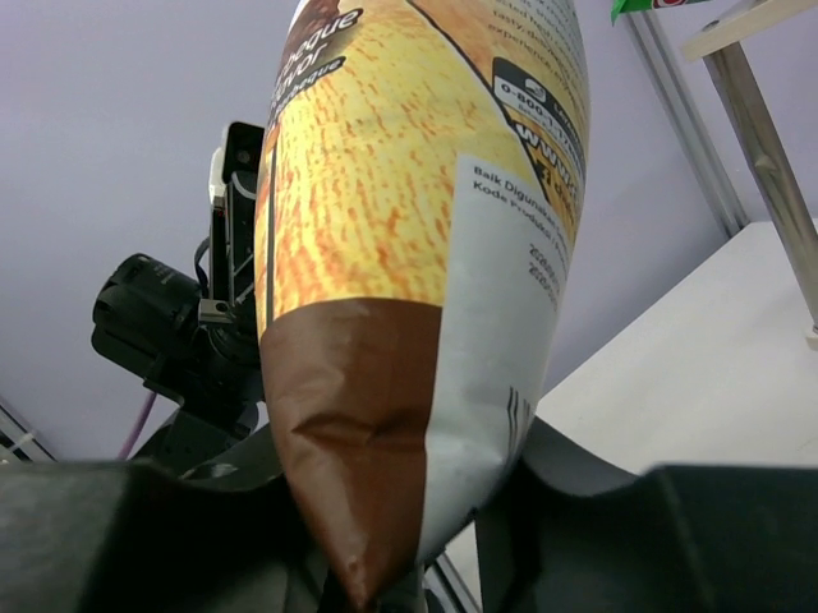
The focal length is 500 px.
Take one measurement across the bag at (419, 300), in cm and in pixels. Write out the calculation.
True size ≈ 5.2 cm
Edges: (256, 289), (557, 310)
Size in the image = √((557 − 256)² + (310 − 289)²) = 302 px
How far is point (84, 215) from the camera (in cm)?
59.1
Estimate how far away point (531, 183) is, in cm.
8.4
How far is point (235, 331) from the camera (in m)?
0.286
